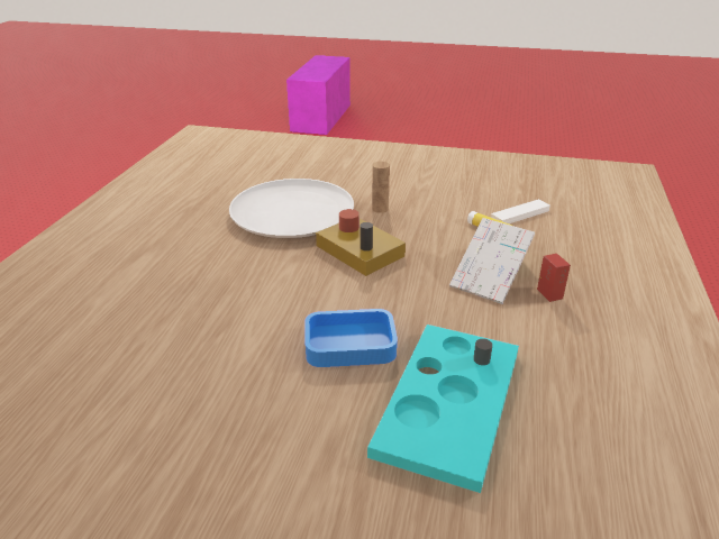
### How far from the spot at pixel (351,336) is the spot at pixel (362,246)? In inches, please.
6 in.

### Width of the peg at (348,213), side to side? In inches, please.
1 in.

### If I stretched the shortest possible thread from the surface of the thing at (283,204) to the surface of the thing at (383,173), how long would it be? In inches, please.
1 in.

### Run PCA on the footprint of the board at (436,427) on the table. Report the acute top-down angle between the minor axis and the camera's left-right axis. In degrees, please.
21°.

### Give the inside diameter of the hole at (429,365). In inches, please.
1 in.

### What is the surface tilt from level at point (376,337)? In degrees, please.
0°.

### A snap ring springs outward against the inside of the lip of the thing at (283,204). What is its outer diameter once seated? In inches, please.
7 in.

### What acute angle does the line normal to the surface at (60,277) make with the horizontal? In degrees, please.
90°.

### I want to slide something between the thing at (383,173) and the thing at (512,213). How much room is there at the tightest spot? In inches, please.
6 in.

